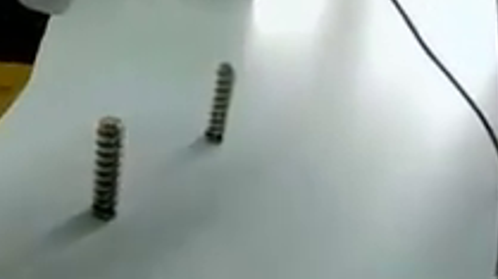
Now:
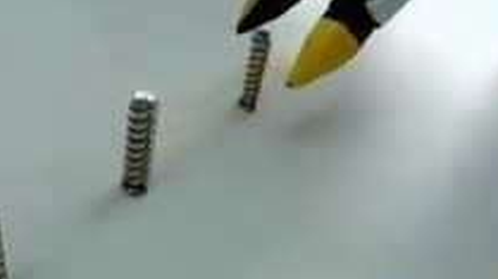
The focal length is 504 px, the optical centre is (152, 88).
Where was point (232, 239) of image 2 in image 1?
[200, 260]
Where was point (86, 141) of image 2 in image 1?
[60, 170]
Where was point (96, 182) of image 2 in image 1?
[67, 207]
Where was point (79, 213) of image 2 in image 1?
[52, 235]
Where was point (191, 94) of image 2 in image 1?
[161, 126]
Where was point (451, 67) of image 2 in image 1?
[418, 100]
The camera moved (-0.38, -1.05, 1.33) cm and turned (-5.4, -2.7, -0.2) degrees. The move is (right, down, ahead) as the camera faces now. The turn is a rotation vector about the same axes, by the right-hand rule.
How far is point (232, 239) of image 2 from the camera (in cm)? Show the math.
Match in image 1: (200, 260)
Lens distortion: too large to triangulate
Depth by eye ~ 24.4 cm
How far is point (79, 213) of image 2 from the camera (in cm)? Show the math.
Match in image 1: (52, 235)
Lens distortion: too large to triangulate
Depth by eye ~ 24.9 cm
